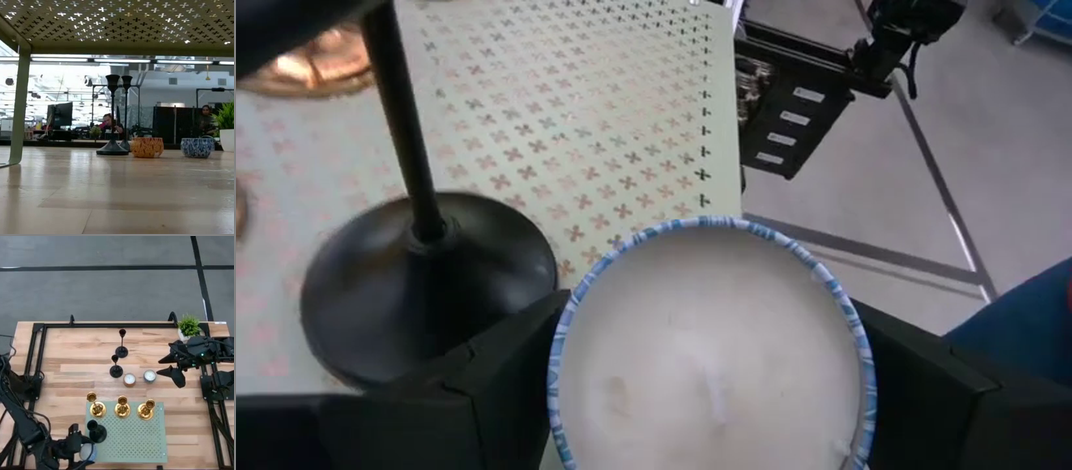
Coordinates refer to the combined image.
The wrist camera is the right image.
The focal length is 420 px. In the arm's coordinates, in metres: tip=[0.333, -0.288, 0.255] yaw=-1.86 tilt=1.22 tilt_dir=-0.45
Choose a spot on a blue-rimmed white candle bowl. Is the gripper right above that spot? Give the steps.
Blue-rimmed white candle bowl: pixel (709, 352)
Going straight down, the gripper lands at: (696, 312)
Error right in the image ≈ -0.002 m
Error up in the image ≈ -0.017 m
Image right, in the arm's axes = (cos(yaw), sin(yaw)) = (cos(-1.86), sin(-1.86)) = (-0.285, -0.958)
Image up, in the arm's axes = (-sin(yaw), cos(yaw)) = (0.958, -0.285)
Move = error right · image right + error up · image up = -0.002 · (-0.285, -0.958) + (-0.017) · (0.958, -0.285) = (-0.016, 0.007) m
Goal = tip + move = (0.333, -0.288) + (-0.016, 0.007) = (0.317, -0.281) m
Distance to move = √((-0.016)² + 0.007²) = 0.017 m
Lined up (within 0.02 m)? 0.017 < 0.02, so yes
